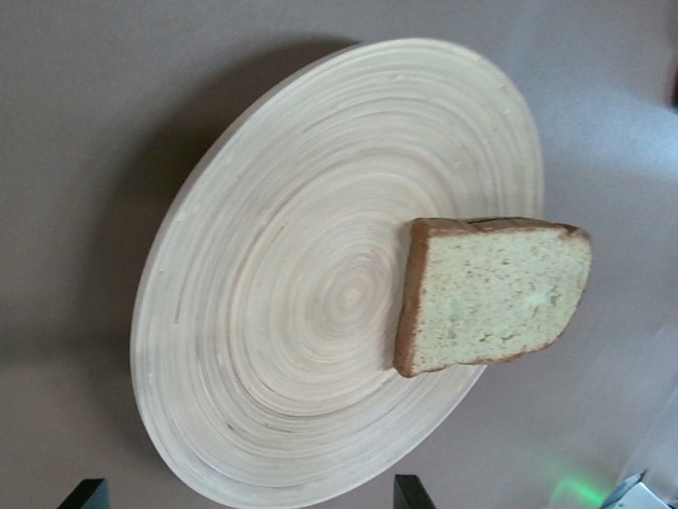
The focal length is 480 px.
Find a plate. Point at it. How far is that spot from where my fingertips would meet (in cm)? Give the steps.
Where the fingertips would meet: pixel (253, 486), depth ~ 16.4 cm
Plate: pixel (292, 286), depth ~ 28.7 cm
Forward = object depth - fingertip depth = 28.7 - 16.4 = 12.3 cm
Right of the fingertips ~ 1.6 cm
Down from the fingertips ~ -7.2 cm
Total distance = sqrt(forward**2 + right**2 + down**2) = sqrt(12.3**2 + 1.6**2 + (-7.2)**2) = 14.3 cm
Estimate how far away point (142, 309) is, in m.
0.203
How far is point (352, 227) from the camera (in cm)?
29.1
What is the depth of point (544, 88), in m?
0.346
